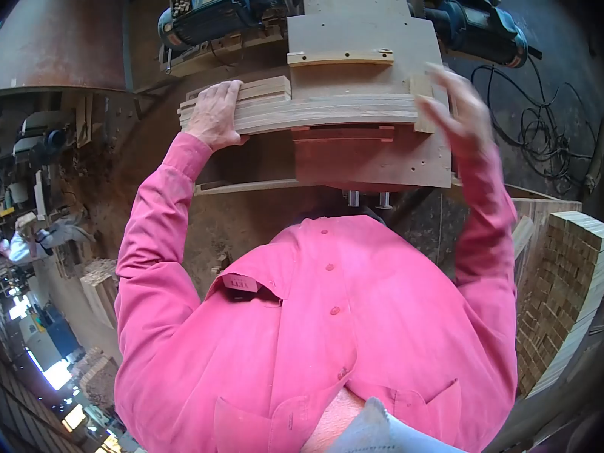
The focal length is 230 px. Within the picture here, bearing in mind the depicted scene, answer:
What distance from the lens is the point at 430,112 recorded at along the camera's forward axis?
0.830 ft

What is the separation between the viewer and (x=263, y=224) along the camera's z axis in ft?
5.310

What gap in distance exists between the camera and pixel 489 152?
24.7 cm

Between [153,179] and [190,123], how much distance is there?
0.132 metres

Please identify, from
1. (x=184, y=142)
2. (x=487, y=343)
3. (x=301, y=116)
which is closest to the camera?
(x=487, y=343)

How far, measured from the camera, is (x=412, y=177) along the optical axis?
0.434 m

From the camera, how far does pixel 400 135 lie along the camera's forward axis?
404 millimetres

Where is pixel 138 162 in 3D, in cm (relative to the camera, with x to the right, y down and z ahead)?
(-157.2, -62.8, 177.3)

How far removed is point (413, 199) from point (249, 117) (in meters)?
1.246

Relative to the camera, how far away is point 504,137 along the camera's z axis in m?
1.100

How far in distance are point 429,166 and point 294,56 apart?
1.175ft

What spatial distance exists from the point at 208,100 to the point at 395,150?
15.07 inches

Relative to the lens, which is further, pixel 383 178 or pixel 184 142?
pixel 383 178

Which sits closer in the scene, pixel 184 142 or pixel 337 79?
pixel 184 142

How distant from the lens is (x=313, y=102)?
381 millimetres

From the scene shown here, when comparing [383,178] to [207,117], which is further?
[383,178]

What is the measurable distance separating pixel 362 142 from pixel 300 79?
188 millimetres

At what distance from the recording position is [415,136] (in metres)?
0.400

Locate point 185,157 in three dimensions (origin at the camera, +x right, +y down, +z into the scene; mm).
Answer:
(-199, -120, 353)

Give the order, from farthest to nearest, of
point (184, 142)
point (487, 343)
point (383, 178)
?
point (383, 178)
point (184, 142)
point (487, 343)

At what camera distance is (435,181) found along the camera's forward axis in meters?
0.430

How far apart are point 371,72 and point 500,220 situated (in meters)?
0.371

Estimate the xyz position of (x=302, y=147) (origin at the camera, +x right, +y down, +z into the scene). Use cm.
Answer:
(0.2, -16.2, 45.8)
